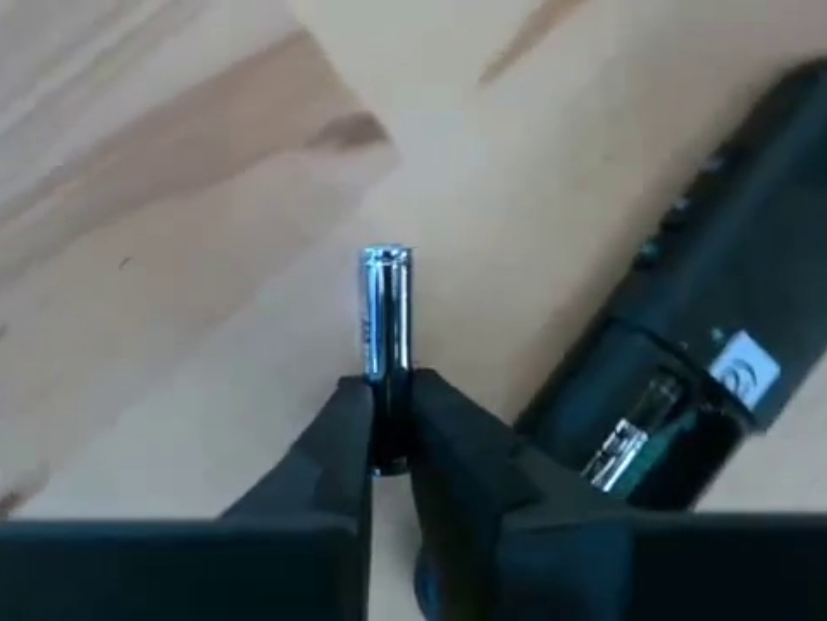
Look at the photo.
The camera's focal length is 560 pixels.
Should the hand be moved left or right to match up with the remote at pixel (727, 370)? Tell me briefly.
Looks like right.

Which way, and how far, should the hand shift sideways to be centered on the battery at pixel (386, 319)? I need it in cm. Tell me briefly.
From here, 0.2 centimetres left.

Camera-to-battery at pixel (386, 319) range? I need it in cm. Tell me briefly.
Approximately 9.5 centimetres.

As the gripper's camera sees it, which way, up or down, to aim at the remote at pixel (727, 370)? Answer in a sentence.
Go up.

